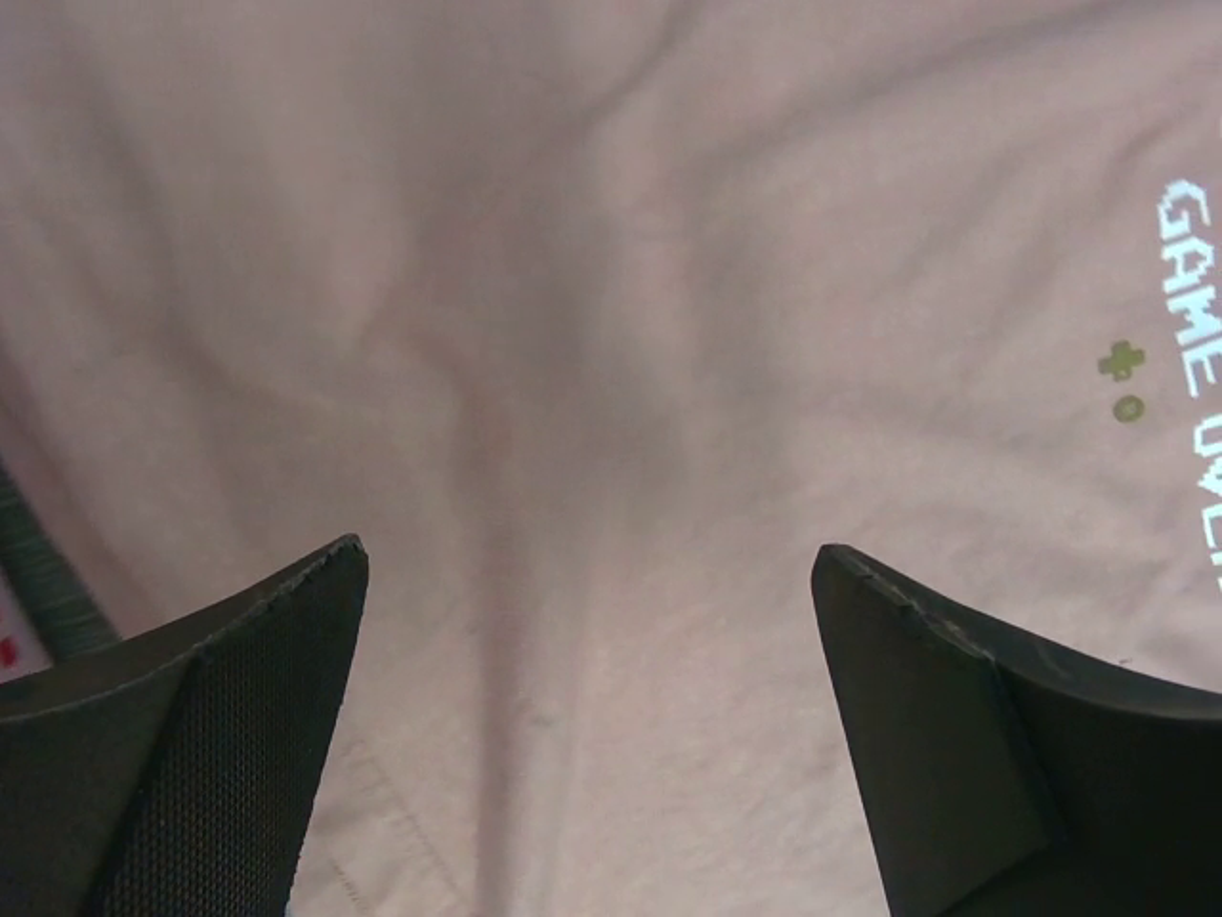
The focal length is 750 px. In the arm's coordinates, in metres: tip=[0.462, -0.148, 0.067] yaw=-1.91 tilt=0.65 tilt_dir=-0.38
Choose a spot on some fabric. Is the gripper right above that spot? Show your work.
Fabric: pixel (604, 306)
Where the gripper would land: (591, 492)
Offset right in the picture ≈ 0.003 m
Offset up in the picture ≈ 0.048 m
Picture right, in the arm's axes = (cos(yaw), sin(yaw)) = (cos(-1.91), sin(-1.91)) = (-0.333, -0.943)
Picture up, in the arm's axes = (-sin(yaw), cos(yaw)) = (0.943, -0.333)
Move = offset right × picture right + offset up × picture up = 0.003 × (-0.333, -0.943) + 0.048 × (0.943, -0.333) = (0.044, -0.019) m
Goal = tip + move = (0.462, -0.148) + (0.044, -0.019) = (0.506, -0.167) m
Distance to move = √(0.044² + (-0.019)²) = 0.048 m
Lined up (within 0.02 m)? 0.048 ≥ 0.02, so no
